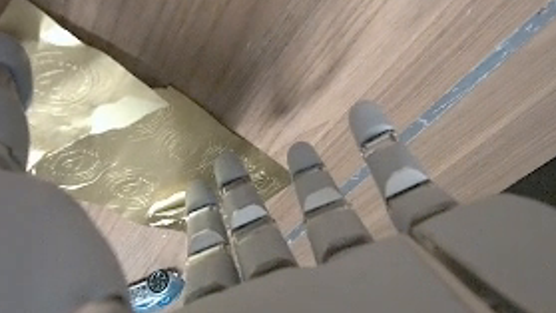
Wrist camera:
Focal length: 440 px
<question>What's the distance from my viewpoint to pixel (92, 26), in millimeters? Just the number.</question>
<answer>140</answer>
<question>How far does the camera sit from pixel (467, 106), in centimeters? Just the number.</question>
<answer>31.4</answer>
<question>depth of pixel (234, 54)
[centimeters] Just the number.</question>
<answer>18.1</answer>
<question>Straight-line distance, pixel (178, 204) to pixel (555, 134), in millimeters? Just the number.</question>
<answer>351</answer>
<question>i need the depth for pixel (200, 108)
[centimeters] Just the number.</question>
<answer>19.5</answer>
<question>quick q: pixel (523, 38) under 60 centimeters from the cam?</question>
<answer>Yes.</answer>
